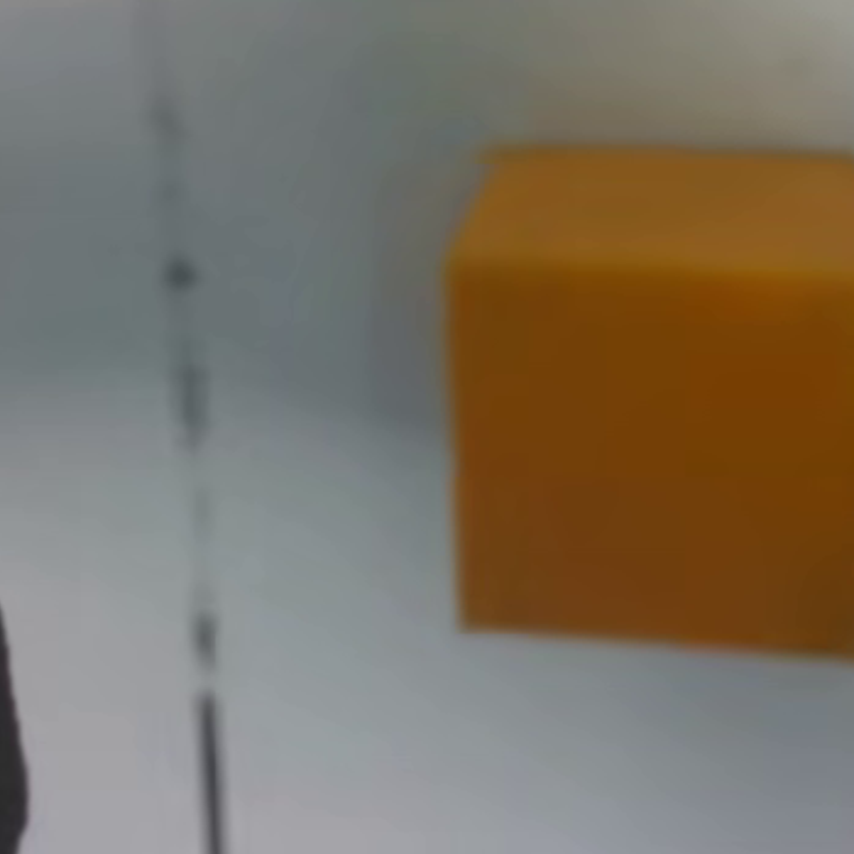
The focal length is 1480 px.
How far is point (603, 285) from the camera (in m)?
0.151
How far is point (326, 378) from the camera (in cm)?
19.8
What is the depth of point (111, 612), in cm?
21.9
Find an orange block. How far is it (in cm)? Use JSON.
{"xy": [674, 404], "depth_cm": 15.5}
